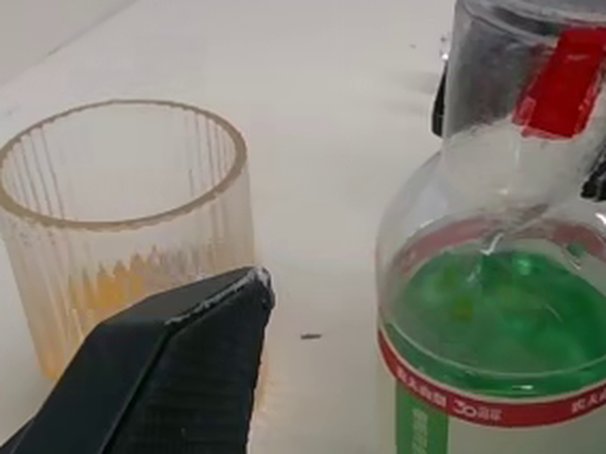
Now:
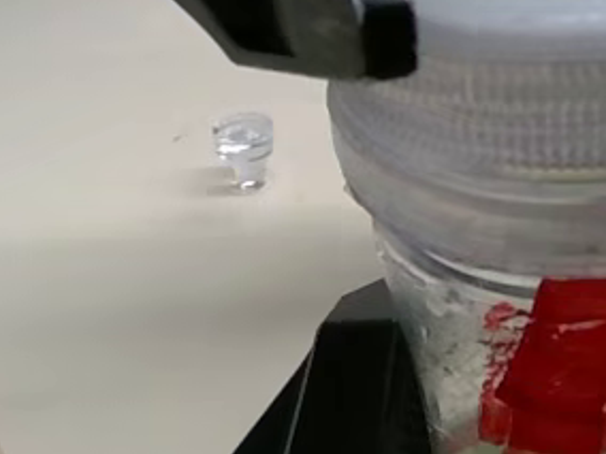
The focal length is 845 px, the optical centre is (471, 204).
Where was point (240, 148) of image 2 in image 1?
hidden
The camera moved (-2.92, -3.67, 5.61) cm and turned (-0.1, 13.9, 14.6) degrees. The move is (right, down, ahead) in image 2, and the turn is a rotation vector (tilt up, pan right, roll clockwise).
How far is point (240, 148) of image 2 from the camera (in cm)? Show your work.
Same point in image 1: hidden, so can't triangulate
Depth by eye: about 39.1 cm
